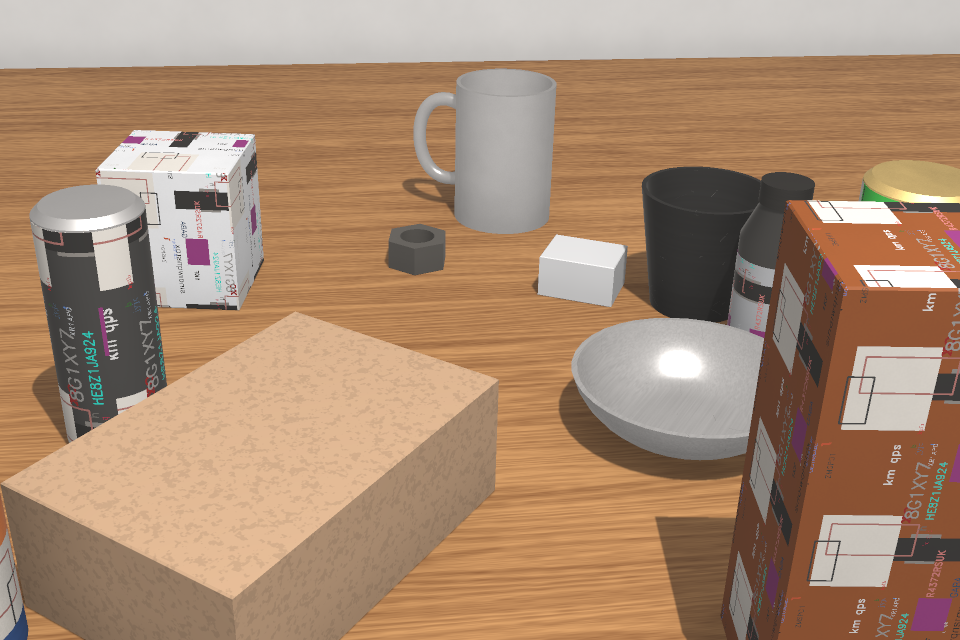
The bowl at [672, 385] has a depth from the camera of 66.0cm.
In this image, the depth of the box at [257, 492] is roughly 45.9cm.
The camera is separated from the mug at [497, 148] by 83.0cm.
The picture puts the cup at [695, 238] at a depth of 70.3cm.
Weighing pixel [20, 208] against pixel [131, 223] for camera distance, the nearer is pixel [131, 223].
